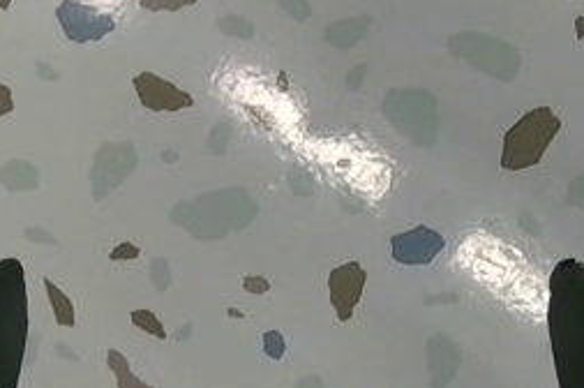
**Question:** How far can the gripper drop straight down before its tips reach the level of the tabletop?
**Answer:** The tips are 4.9 in up.

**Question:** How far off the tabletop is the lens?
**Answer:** The camera is at 10.2 in.

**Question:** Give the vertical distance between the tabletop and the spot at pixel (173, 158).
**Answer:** Its height is 0.0 in.

